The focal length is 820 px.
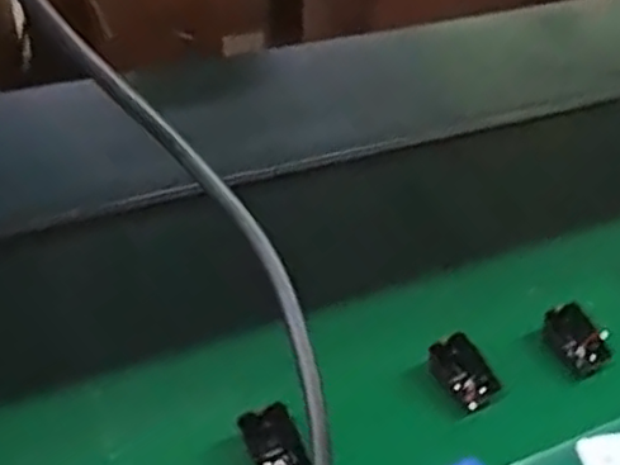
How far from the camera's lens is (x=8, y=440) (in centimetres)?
71.3

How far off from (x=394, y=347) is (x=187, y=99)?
2.261ft

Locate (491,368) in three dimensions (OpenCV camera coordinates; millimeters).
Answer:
(166, 124, 732)

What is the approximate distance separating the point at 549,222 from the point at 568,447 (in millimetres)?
573

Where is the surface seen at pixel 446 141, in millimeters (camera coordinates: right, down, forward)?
(189, -126, 1114)

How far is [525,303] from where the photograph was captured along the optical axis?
32.36 inches

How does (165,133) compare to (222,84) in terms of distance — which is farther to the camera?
(222,84)

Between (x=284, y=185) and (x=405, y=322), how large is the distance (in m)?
0.308

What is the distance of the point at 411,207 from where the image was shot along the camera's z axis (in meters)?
1.084

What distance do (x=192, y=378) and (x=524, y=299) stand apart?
1.113 ft

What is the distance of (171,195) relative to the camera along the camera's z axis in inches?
39.34

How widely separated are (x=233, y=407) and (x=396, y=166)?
0.475 meters

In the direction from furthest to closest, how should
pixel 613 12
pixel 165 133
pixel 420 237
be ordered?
1. pixel 613 12
2. pixel 420 237
3. pixel 165 133

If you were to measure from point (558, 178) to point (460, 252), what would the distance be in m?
0.206

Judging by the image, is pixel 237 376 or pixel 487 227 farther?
pixel 487 227

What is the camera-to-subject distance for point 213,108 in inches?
49.68

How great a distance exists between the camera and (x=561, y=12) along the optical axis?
1.461 metres

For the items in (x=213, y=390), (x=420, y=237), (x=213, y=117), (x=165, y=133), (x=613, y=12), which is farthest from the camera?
(x=613, y=12)

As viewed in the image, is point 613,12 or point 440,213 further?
point 613,12

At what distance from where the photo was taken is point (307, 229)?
1.054 metres

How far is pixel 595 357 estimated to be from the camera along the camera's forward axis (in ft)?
2.479

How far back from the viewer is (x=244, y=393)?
72.4 cm

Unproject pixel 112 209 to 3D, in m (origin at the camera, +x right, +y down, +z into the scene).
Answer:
(-0.227, -0.027, 0.984)
